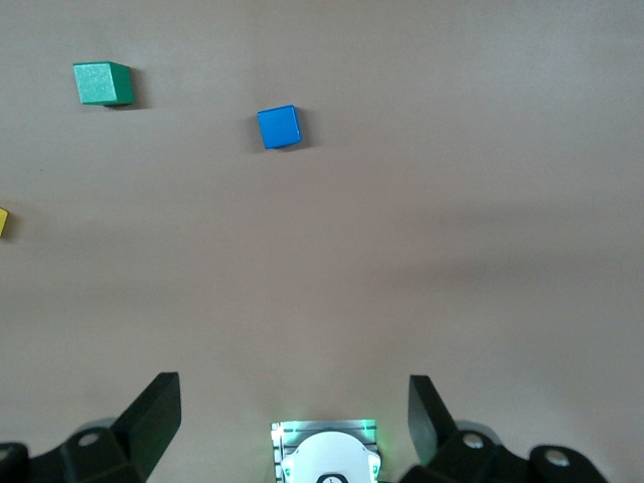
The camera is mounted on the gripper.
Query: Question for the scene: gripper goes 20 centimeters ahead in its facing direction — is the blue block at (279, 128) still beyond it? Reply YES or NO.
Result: YES.
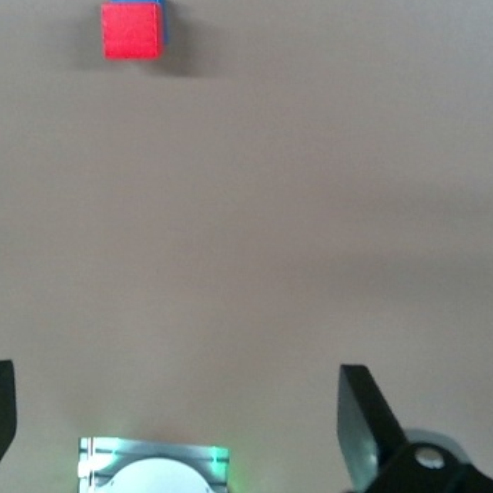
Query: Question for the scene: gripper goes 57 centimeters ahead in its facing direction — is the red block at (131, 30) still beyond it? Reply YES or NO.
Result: NO.
